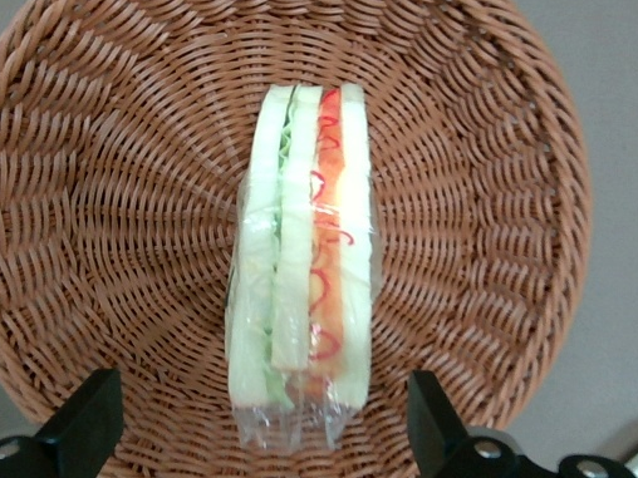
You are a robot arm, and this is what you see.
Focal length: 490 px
The distance from the camera to point (486, 5) is 21 cm.
The distance from the camera to the basket at (75, 166) is 25 cm.
The distance from the camera to point (354, 57) is 25 cm.
The distance from the camera to point (366, 89) is 25 cm.
The distance from the camera to point (359, 383) is 16 cm.
The distance from the camera to point (594, 270) is 30 cm.
The camera is separated from point (283, 472) by 26 cm.
From the viewpoint of this photo, point (471, 272) is 27 cm away.
